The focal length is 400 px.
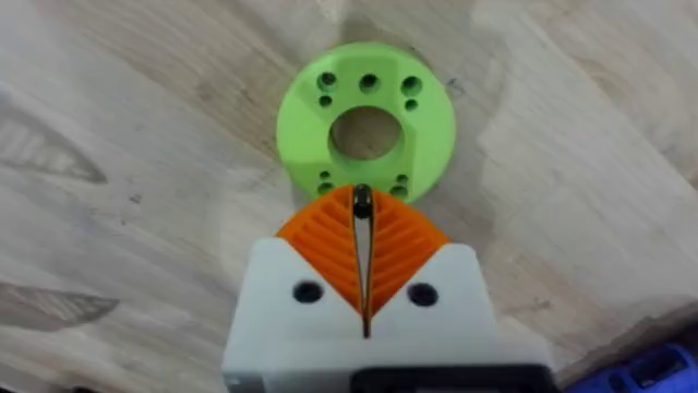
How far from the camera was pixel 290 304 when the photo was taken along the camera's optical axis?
13.5 cm

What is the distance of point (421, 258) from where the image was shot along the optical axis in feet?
0.537

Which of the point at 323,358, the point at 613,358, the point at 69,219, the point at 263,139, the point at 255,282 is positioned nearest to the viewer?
the point at 323,358

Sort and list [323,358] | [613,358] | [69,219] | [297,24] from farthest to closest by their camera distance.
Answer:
[613,358]
[69,219]
[297,24]
[323,358]

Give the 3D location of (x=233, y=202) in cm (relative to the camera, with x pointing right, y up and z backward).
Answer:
(-7.1, -0.7, -23.6)

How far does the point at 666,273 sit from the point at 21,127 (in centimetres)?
40.1

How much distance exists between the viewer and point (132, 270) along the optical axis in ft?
0.859

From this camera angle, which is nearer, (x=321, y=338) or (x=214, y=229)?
(x=321, y=338)

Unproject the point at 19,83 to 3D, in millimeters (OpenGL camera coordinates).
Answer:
(-166, 53, -198)

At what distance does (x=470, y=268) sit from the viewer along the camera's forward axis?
0.150 m

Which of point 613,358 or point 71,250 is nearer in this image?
point 71,250

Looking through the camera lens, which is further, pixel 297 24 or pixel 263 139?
pixel 263 139

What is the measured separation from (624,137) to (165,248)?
0.277 meters

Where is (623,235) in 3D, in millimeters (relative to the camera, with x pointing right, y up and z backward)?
(170, -28, -251)

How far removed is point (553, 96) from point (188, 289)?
0.831 feet

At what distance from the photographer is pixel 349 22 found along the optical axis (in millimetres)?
184

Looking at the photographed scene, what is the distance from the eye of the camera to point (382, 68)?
183 millimetres

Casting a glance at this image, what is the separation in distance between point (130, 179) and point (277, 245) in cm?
12.2

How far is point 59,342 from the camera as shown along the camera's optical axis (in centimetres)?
29.8

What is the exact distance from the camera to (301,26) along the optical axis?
18.5 cm

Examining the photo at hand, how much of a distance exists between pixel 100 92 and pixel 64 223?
0.094 metres

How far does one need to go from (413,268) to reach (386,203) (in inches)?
1.35

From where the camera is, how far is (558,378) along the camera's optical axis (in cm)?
32.3
